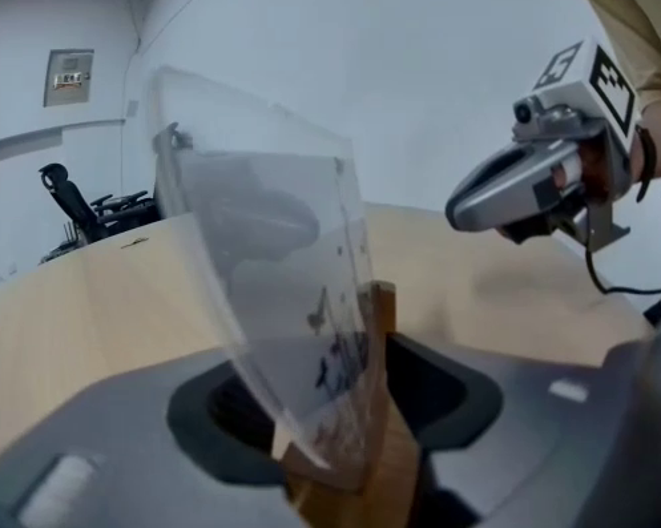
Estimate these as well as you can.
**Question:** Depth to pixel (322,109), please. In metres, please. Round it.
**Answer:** 0.56

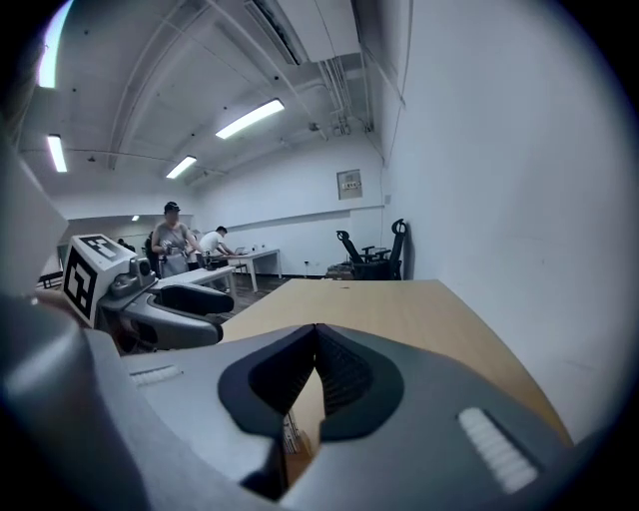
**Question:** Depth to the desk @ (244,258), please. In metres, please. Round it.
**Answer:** 2.60

